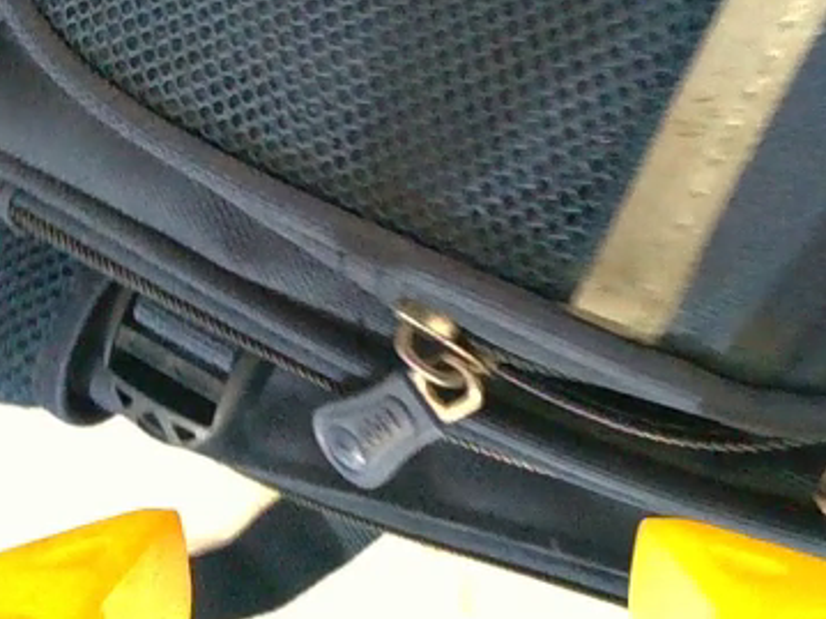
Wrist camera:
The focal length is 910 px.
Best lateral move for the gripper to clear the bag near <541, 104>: left.
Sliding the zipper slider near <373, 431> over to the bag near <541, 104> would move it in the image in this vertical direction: up.
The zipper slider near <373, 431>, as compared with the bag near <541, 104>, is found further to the left in the image.
